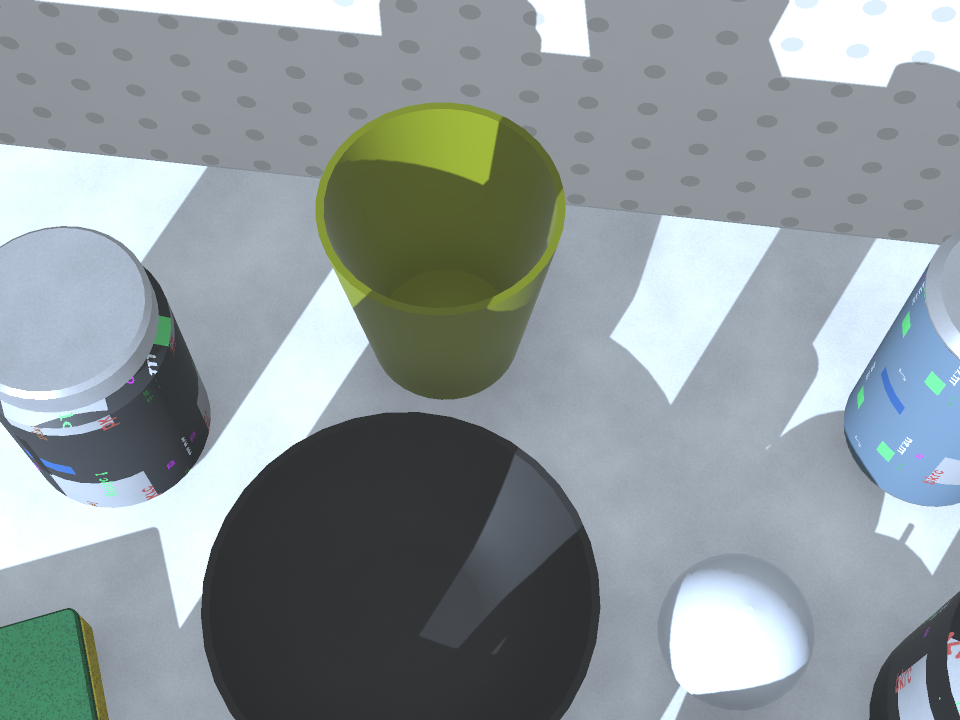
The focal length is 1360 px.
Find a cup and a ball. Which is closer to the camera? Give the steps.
Cup: pixel (441, 240), depth ≈ 57.8 cm
Ball: pixel (736, 631), depth ≈ 47.4 cm
Compare the depths: 47.4 < 57.8
Closer: ball
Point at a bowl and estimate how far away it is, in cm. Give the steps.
Pixel: (401, 580)
Opposite edges: (207, 566), (596, 566)
Size in pixels = 596 - 207 = 389 px
True size ≈ 14.3 cm
Depth = focal length * true size / size in pixels = 1360 * 14.3 / 389 = 50.0 cm
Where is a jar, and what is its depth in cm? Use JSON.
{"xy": [95, 369], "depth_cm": 45.9}
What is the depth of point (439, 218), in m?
0.566
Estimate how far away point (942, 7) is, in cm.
68.4
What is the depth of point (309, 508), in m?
0.532
